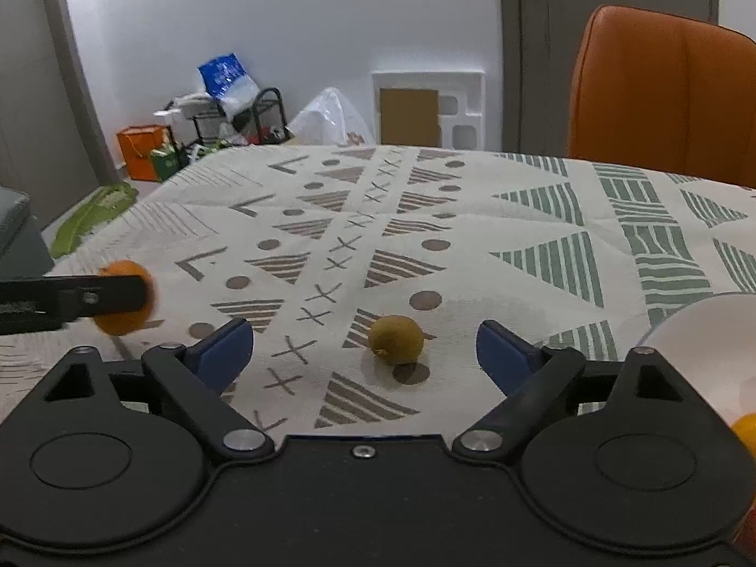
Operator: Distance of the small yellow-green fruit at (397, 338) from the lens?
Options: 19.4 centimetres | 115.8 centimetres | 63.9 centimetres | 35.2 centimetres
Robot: 19.4 centimetres
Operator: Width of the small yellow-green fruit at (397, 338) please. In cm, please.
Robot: 2.9 centimetres
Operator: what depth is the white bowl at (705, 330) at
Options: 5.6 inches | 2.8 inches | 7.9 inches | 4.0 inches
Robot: 5.6 inches
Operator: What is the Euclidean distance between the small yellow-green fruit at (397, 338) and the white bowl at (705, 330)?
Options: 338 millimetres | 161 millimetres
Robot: 161 millimetres
